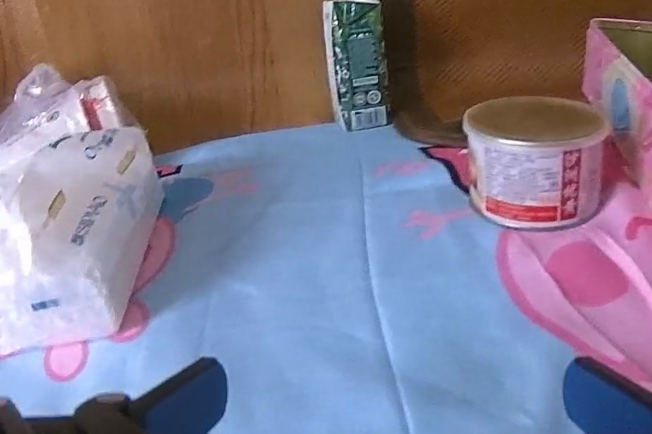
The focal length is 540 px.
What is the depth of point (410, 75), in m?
0.514
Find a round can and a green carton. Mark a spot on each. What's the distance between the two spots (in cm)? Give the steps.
Round can: pixel (533, 159), depth ≈ 27.0 cm
Green carton: pixel (358, 61), depth ≈ 44.2 cm
Gap in the image plane ≈ 15.2 cm
Depth gap = 44.2 - 27.0 = 17.2 cm
Straight-line distance = sqrt(gap in the image plane^2 + depth gap^2) = sqrt(15.2^2 + 17.2^2) = 23.0 cm
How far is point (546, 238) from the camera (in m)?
0.279
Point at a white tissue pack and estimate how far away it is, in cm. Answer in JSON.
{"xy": [65, 231], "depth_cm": 22.7}
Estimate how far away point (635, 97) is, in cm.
31.0
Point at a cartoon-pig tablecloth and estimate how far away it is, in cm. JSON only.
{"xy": [317, 262], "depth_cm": 28.2}
